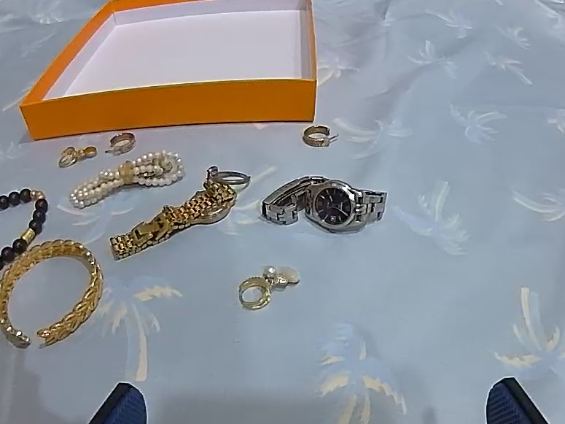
the silver watch real-world length (millimetres): 58
the silver watch real width (millimetres): 24
the orange box seen at (207,54) observed depth (millimetres): 341
